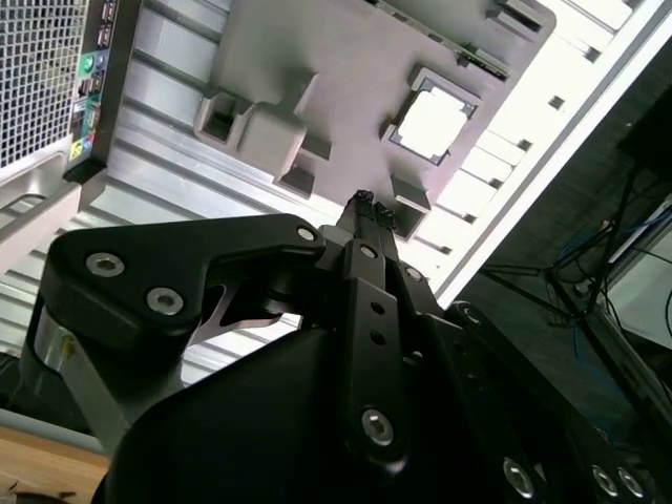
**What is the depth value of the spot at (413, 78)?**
~12.7 inches

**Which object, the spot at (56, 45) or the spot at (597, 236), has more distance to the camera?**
the spot at (597, 236)

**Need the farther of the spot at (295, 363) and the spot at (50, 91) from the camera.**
the spot at (50, 91)

